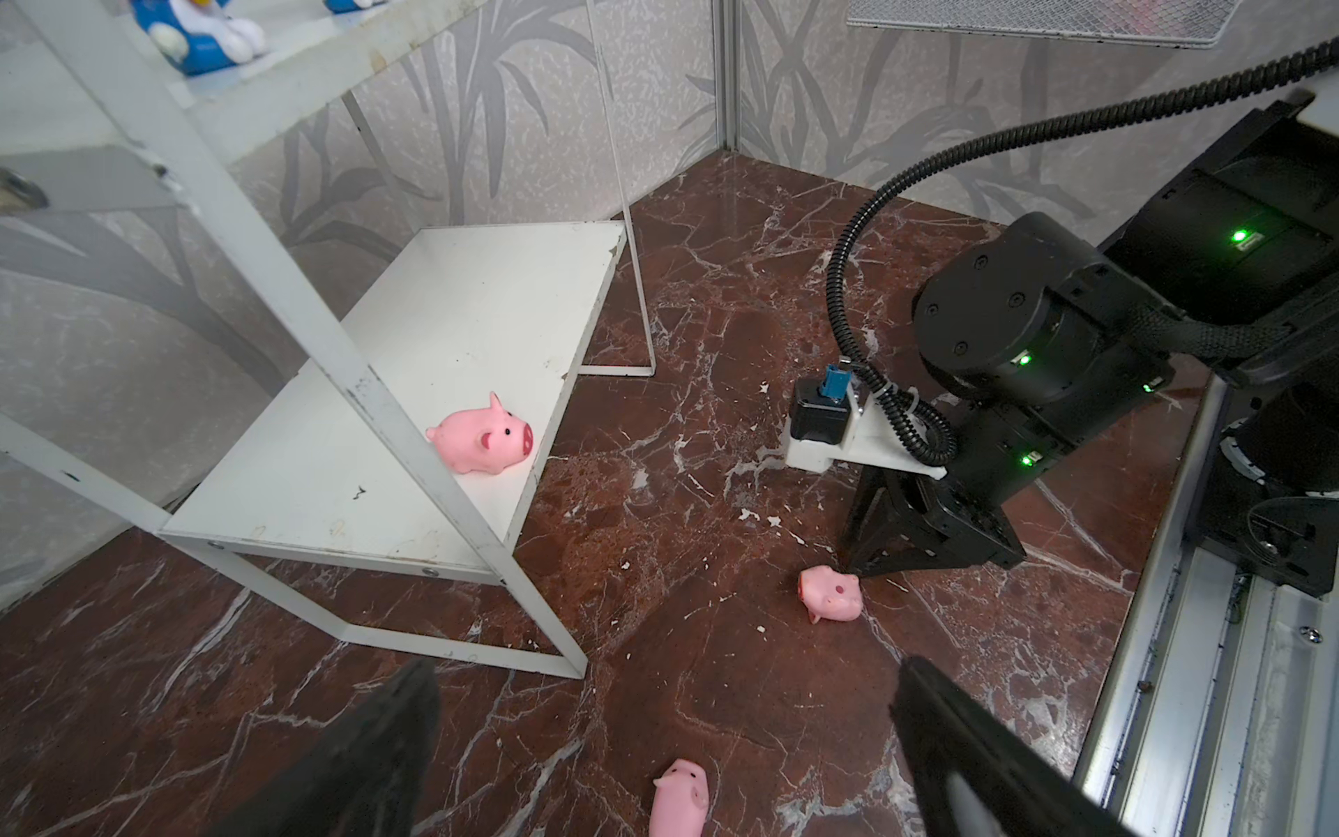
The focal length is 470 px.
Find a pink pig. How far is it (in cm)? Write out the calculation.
Pixel: (481, 440)
Opposite edges: (466, 410), (501, 471)
Span in pixels = √((501 − 466)² + (471 − 410)²) = 70 px
Actual span ≈ 3.4 cm
Distance from the camera = focal length × actual span ÷ span in pixels = 470 × 3.4 ÷ 70 = 22.8 cm
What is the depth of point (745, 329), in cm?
54.3
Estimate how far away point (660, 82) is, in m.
0.75
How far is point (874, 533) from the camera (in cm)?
30.7
